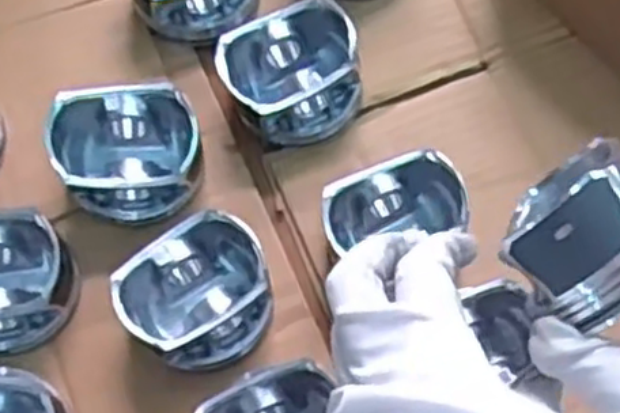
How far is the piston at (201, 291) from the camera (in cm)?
47.3
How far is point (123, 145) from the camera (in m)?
0.464
